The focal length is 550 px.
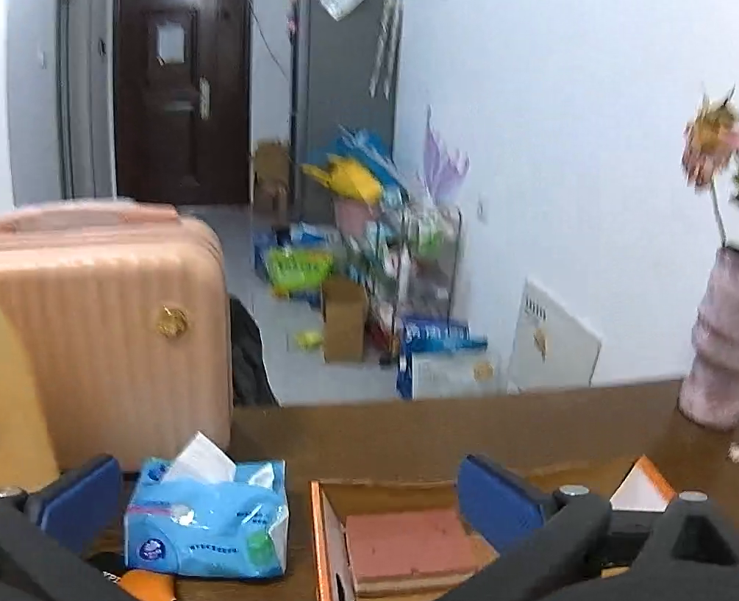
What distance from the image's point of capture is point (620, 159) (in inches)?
46.94

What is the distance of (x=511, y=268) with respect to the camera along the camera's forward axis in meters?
1.751

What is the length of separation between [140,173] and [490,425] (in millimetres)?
4312

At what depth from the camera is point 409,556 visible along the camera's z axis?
40.2 cm

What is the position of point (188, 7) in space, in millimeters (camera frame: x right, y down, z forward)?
(-1382, -2405, 3840)

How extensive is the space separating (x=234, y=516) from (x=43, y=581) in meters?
0.361

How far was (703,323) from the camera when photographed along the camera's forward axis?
66.1cm

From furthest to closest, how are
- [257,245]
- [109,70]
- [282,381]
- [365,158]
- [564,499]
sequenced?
[109,70], [257,245], [365,158], [282,381], [564,499]

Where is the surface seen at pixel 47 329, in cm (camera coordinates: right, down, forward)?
(-26.4, 2.2, 39.7)

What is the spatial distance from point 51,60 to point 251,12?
192.0 cm

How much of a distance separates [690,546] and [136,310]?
0.419 meters

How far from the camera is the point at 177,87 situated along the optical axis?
4067 millimetres

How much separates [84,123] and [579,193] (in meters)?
3.351

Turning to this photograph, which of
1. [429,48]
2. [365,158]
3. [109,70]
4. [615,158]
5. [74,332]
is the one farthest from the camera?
[109,70]

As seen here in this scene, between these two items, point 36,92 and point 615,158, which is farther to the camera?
point 36,92

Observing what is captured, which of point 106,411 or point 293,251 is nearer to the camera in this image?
point 106,411

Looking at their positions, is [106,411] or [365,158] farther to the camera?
[365,158]

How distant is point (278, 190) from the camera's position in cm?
387.1

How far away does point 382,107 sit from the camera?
2.883m

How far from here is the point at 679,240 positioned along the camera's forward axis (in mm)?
1017

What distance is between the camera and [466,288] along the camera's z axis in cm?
208.5

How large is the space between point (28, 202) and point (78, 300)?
2.517 m

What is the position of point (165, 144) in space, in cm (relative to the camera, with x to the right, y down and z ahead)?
(-165.3, -131.5, 421.2)
